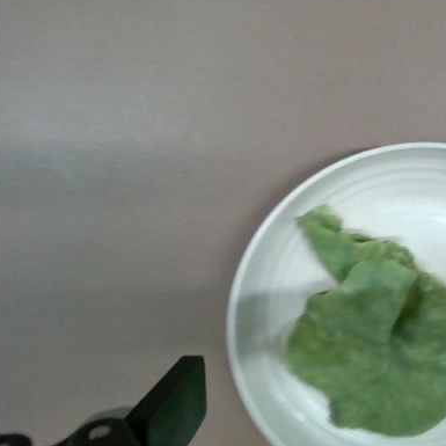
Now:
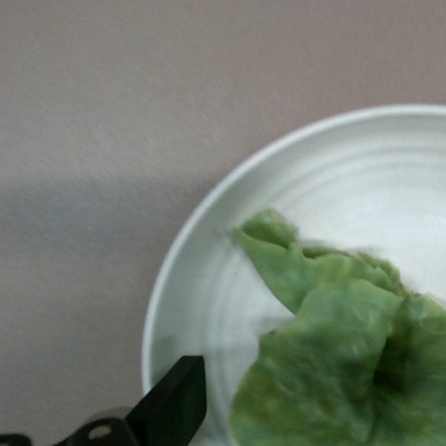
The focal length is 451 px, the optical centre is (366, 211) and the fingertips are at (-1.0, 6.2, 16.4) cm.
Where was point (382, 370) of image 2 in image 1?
[398, 325]
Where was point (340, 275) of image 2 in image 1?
[376, 255]
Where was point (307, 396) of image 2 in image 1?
[343, 340]
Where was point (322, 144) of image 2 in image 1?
[369, 162]
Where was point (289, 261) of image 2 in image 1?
[338, 243]
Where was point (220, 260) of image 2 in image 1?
[287, 238]
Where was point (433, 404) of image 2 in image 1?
[431, 351]
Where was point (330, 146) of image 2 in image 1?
[374, 164]
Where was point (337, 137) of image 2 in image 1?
[380, 159]
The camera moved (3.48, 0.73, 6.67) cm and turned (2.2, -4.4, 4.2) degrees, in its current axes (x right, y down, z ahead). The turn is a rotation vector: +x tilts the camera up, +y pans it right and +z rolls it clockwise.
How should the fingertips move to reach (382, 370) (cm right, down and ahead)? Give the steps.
Same point in image 1: (398, 325)
Lens distortion: small
With the camera's turn undone = (398, 325) rotated by (-2.2, 4.4, -4.2) degrees = (443, 341)
Shift in x = 443 - 382 = 61 px
Pixels from centre = 443 - 366 = 77 px
Depth = (focal length * move right - pixels from centre * move ahead) / shift = (451 * 3.48 - 77 * 6.67) / 61 = (1569.48 - 513.59) / 61 = 1055.89 / 61 = 17.3 cm
Right of the camera = (x - centre x) * depth / focal length = (382 - 366) * 17.3 / 451 = 0.6 cm
Down from the camera = (y - centre y) * depth / focal length = (370 - 211) * 17.3 / 451 = 6.1 cm
Offset = (right, down, depth) - fingertips = (0.6, 6.1, 17.3) - (-1.0, 6.2, 16.4) = (1.6, -0.1, 0.9) cm
Between the fingers? maybe
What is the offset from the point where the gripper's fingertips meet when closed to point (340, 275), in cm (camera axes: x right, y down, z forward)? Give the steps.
Same point in image 1: (376, 255)
Lens distortion: small
With the camera's turn undone = (376, 255) rotated by (-2.2, 4.4, -4.2) degrees = (415, 271)
Shift in x = 415 - 340 = 75 px
Pixels from centre = 415 - 366 = 49 px
Depth = (focal length * move right - pixels from centre * move ahead) / shift = (451 * 3.48 - 49 * 6.67) / 75 = (1569.48 - 326.83) / 75 = 1242.65 / 75 = 16.6 cm
Right of the camera = (x - centre x) * depth / focal length = (340 - 366) * 16.6 / 451 = -1.0 cm
Down from the camera = (y - centre y) * depth / focal length = (275 - 211) * 16.6 / 451 = 2.4 cm
Offset = (right, down, depth) - fingertips = (-1.0, 2.4, 16.6) - (-1.0, 6.2, 16.4) = (0.0, -3.8, 0.2) cm
Between the fingers? no
